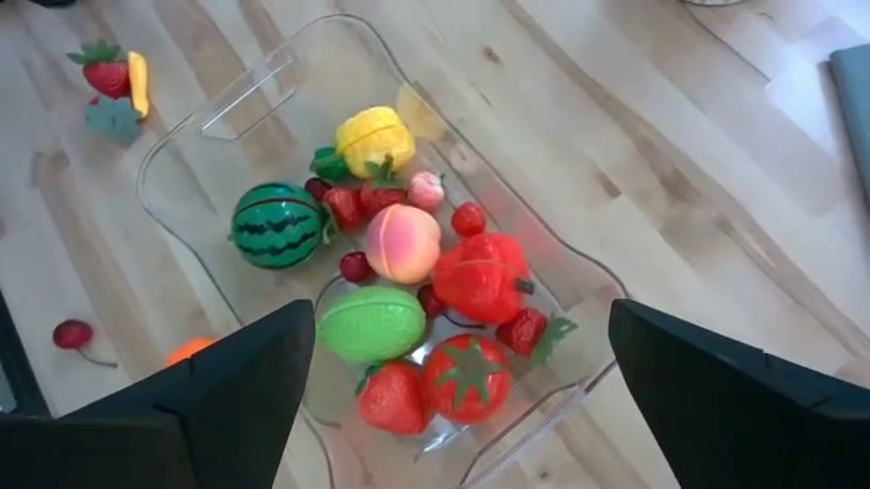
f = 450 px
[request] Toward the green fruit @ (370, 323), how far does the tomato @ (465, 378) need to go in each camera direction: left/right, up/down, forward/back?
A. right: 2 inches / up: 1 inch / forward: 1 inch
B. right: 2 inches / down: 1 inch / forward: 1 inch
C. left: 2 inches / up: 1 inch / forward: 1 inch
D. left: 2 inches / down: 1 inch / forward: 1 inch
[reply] C
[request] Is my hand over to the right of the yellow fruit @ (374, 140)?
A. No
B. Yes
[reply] B
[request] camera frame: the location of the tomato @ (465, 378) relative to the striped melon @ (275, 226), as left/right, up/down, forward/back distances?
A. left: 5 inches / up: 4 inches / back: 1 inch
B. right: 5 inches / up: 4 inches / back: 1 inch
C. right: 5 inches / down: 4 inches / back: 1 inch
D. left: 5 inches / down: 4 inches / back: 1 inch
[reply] C
